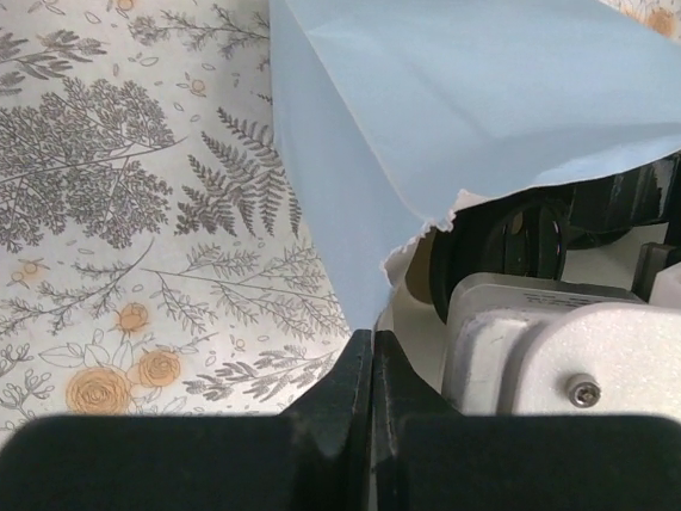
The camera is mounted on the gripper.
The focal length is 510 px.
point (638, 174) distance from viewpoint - 5 inches
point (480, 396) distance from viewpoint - 4 inches
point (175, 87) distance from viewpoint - 14 inches
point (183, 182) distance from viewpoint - 14 inches
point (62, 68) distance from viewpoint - 13 inches
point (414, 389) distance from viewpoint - 4 inches
